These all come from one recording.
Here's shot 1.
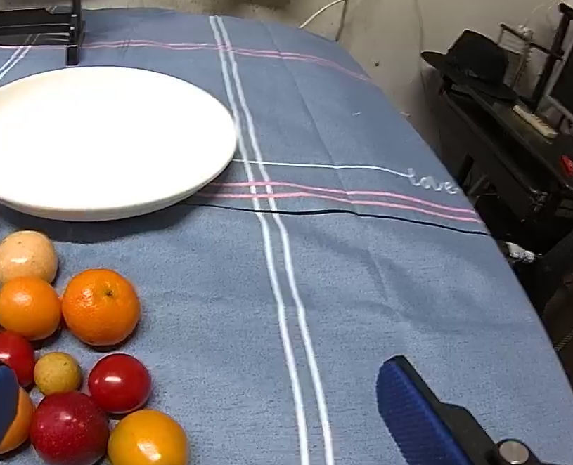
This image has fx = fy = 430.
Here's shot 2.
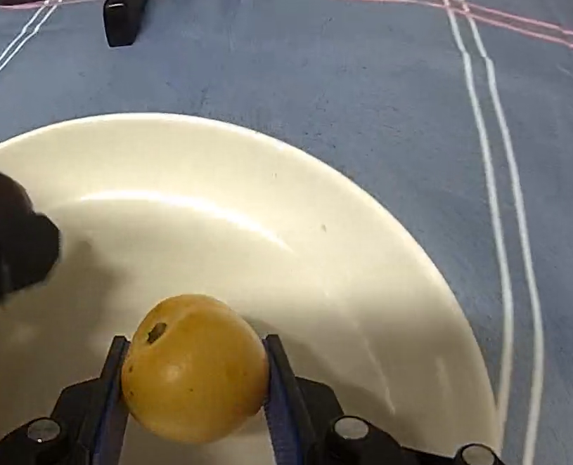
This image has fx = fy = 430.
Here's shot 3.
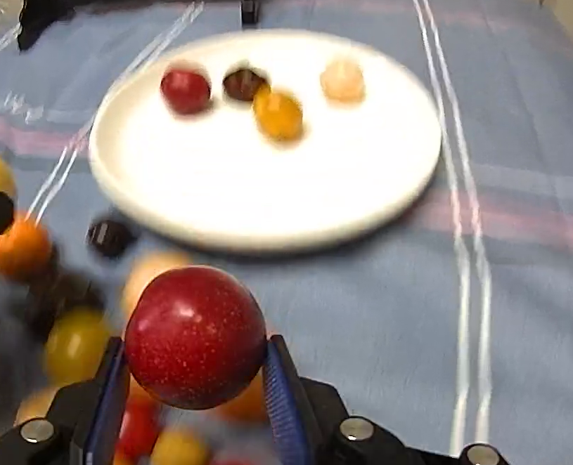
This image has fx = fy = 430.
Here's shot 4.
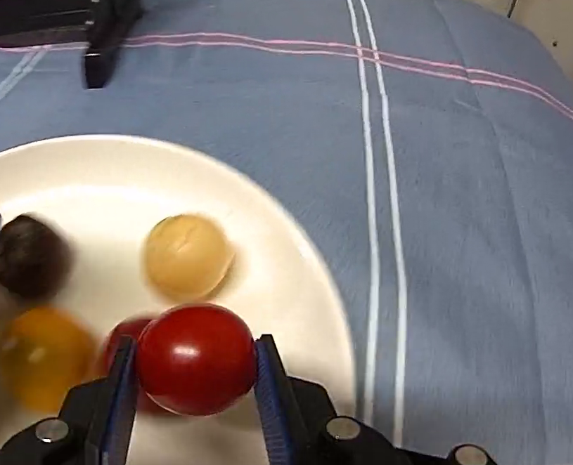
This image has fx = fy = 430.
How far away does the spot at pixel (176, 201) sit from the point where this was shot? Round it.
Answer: about 21 cm
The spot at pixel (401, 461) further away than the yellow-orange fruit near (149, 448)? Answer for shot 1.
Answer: yep
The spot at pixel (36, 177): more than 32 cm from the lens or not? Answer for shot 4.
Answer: nope
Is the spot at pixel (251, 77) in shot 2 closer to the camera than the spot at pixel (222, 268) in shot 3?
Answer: yep
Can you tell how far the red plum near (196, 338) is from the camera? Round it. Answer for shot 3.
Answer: about 10 cm
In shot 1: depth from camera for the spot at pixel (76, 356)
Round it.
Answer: about 22 cm
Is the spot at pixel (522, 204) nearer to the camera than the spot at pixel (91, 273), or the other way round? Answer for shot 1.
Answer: the spot at pixel (91, 273)
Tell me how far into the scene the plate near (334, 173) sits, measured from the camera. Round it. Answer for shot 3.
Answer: about 30 cm
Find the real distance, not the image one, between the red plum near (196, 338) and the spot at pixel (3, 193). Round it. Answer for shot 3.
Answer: about 11 cm
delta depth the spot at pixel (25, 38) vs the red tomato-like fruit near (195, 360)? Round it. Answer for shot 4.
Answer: about 26 cm
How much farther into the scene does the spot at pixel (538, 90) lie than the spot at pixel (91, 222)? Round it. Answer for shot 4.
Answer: about 11 cm
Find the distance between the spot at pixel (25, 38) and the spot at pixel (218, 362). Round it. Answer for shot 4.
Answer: about 43 cm
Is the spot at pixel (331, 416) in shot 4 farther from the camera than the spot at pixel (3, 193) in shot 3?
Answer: nope
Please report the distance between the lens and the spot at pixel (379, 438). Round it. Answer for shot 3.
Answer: about 7 cm
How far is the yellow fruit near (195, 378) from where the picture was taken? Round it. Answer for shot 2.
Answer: about 9 cm
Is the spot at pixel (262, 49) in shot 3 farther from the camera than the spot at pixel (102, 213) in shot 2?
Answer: yep
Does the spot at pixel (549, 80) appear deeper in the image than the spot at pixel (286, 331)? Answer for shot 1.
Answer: yep
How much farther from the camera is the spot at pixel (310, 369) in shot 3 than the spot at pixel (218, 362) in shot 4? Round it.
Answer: 11 cm
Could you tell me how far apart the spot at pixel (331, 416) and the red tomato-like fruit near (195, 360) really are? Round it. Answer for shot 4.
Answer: about 4 cm
